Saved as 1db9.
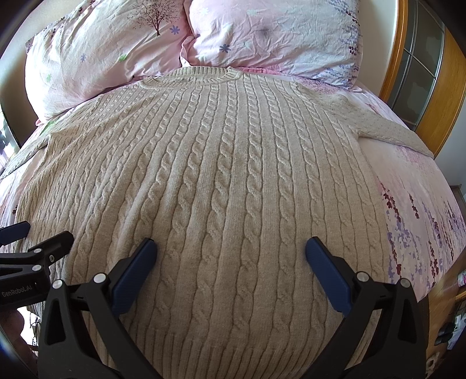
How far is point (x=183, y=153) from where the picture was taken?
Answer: approximately 0.155 meters
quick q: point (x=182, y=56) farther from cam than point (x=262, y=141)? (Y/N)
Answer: Y
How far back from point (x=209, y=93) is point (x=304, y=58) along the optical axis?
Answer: approximately 0.051 meters
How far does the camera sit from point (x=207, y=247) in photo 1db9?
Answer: approximately 0.107 meters
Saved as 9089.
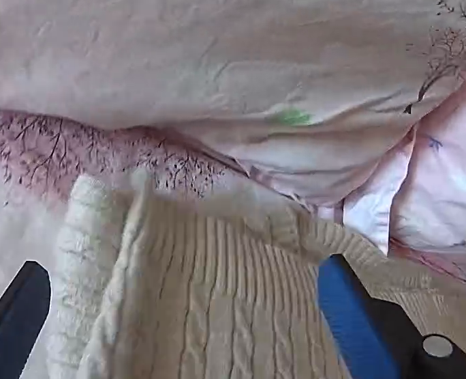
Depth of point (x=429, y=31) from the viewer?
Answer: approximately 0.179 meters
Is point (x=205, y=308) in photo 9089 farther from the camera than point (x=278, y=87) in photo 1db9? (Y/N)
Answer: N
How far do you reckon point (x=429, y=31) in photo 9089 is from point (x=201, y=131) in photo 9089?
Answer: approximately 0.130 meters
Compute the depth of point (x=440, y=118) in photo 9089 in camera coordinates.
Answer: approximately 0.288 meters
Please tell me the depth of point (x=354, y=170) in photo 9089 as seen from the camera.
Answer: approximately 0.274 meters
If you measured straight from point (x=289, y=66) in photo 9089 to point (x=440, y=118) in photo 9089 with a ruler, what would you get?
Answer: approximately 0.173 meters
